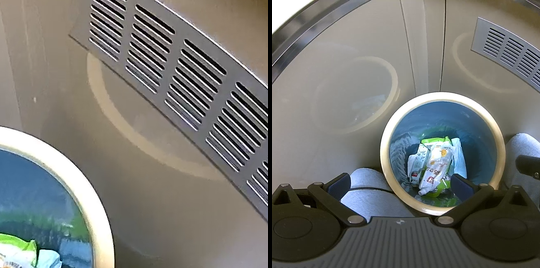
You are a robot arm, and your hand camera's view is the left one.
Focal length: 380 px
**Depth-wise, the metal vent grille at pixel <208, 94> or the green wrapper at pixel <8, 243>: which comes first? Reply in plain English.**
the metal vent grille

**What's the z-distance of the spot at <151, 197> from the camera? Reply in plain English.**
Its depth is about 417 millimeters.

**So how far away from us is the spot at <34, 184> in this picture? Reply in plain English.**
504 millimeters.

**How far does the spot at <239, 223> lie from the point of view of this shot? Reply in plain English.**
Approximately 307 millimeters.

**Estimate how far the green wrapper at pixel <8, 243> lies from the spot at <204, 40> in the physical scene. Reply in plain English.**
I'd say 508 millimeters.

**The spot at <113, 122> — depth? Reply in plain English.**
Around 397 millimeters.

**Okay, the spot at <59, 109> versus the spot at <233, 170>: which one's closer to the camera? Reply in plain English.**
Closer: the spot at <233, 170>

